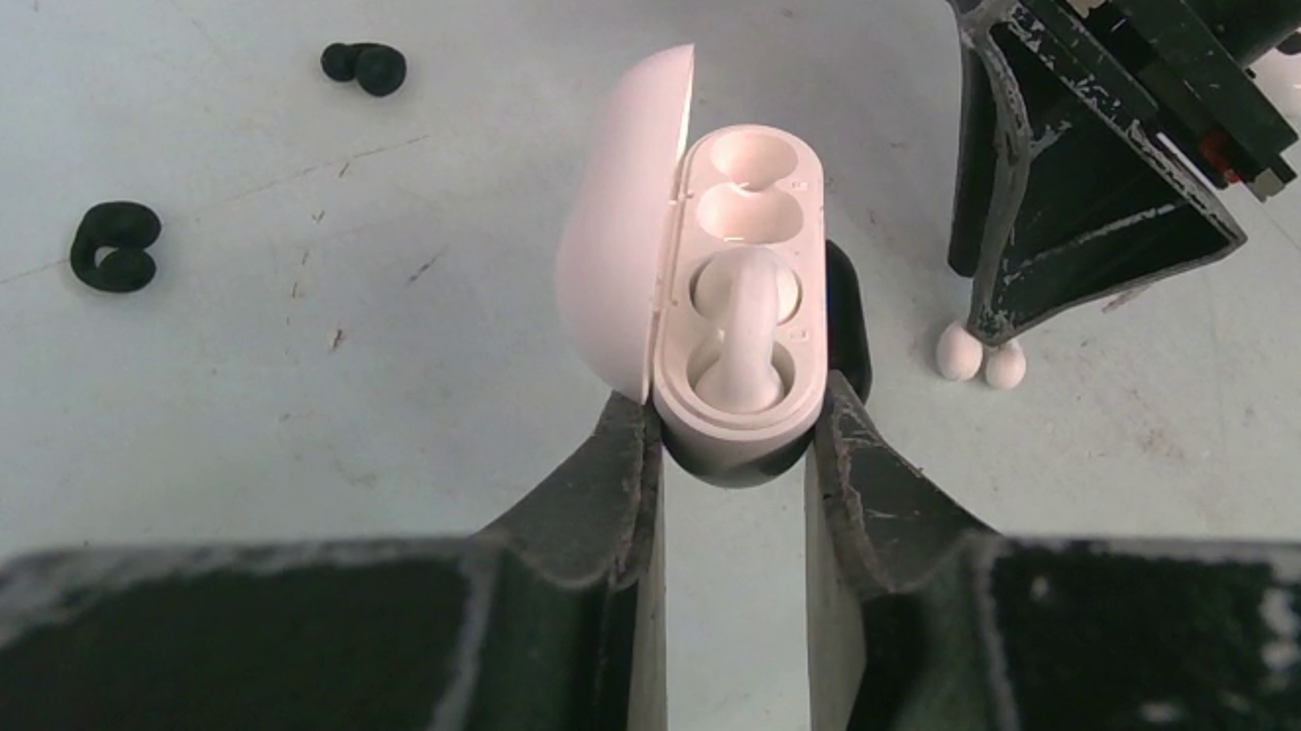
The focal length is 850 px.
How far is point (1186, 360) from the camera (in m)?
0.289
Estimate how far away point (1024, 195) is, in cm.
21.6
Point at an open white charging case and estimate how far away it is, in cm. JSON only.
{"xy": [616, 234], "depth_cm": 11.3}
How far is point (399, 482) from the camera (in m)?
0.224
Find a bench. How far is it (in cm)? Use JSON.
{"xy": [221, 460], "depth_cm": 21.9}
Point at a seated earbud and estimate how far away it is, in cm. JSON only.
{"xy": [739, 333], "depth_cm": 11.5}
